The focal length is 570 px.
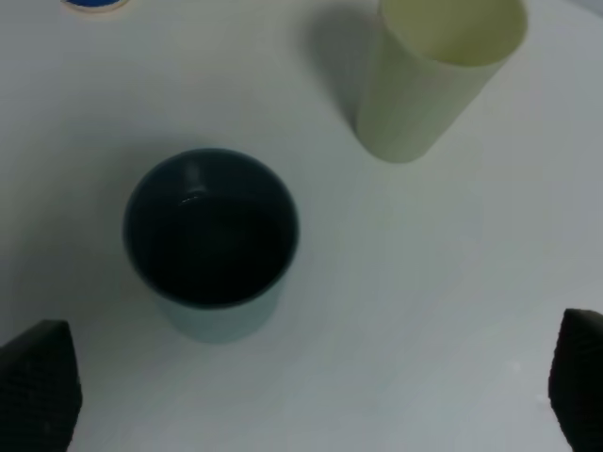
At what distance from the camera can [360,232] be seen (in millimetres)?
366

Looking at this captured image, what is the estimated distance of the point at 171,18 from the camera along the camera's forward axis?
1.407 feet

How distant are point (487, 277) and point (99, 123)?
0.899 ft

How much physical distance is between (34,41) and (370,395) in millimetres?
335

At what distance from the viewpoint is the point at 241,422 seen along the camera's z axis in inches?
11.87

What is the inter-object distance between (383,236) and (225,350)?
12.6 centimetres

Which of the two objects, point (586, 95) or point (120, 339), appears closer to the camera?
point (120, 339)

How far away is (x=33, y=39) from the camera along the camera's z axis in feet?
1.34

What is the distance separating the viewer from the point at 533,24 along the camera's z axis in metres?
0.46

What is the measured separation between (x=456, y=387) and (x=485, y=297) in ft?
0.20

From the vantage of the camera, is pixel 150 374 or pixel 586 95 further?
pixel 586 95

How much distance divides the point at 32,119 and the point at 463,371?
0.32 metres

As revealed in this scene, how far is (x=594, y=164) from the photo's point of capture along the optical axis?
413 mm

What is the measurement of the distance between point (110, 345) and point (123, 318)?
16mm

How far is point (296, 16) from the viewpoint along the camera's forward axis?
44.8 cm

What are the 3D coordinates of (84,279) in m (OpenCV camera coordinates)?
(-0.124, 0.029, 0.330)

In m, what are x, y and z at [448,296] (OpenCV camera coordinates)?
(0.092, 0.041, 0.352)

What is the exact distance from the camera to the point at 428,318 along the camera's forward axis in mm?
343

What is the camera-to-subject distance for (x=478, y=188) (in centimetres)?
38.6

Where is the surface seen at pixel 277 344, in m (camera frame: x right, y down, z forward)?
(-0.013, 0.065, 0.324)
